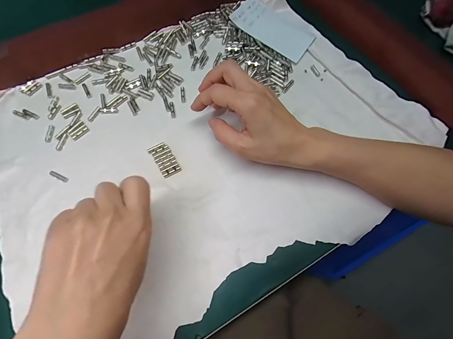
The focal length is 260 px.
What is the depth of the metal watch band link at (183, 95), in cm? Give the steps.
Edges: (182, 86), (183, 103)
True size ≈ 2.0 cm
Size in pixels = √((183 - 182)² + (103 - 86)²) = 17 px
Distance from the camera = focal length × true size / size in pixels = 260 × 2.0 / 17 = 30.6 cm
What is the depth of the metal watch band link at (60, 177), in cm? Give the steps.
Edges: (49, 171), (68, 181)
True size ≈ 2.3 cm
Size in pixels = √((68 - 49)² + (181 - 171)²) = 21 px
Distance from the camera = focal length × true size / size in pixels = 260 × 2.3 / 21 = 28.5 cm
